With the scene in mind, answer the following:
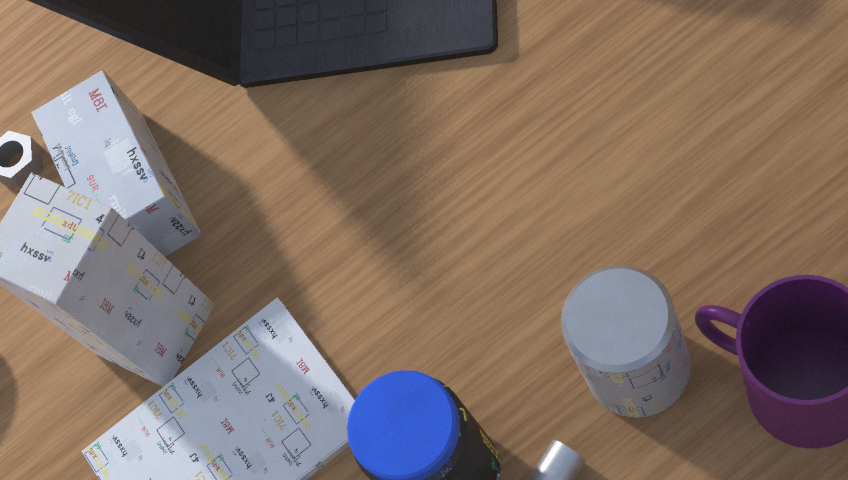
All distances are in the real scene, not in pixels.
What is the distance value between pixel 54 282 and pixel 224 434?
0.196 metres

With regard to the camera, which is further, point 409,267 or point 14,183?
point 14,183

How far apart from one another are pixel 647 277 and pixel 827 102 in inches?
9.35

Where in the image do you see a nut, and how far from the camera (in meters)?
(27, 161), 1.303 meters

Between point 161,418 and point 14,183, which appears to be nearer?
point 161,418

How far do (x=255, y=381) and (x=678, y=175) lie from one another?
348 millimetres

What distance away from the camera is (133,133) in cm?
122.1

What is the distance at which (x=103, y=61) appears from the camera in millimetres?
1348

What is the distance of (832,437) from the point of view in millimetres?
1057

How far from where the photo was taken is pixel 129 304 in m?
1.125

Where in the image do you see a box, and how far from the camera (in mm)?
[99,280], 1082 mm

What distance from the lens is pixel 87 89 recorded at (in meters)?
1.247

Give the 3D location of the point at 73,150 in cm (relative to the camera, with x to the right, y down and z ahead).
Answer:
(-26.9, -6.9, 122.9)

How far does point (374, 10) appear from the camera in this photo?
128.4 cm

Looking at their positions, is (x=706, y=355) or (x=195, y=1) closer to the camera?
(x=706, y=355)

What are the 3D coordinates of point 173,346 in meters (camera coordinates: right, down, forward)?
(-0.188, 0.080, 1.199)

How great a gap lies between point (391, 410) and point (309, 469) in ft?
0.504

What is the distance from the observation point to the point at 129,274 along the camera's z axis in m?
1.111

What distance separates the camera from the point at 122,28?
1220mm
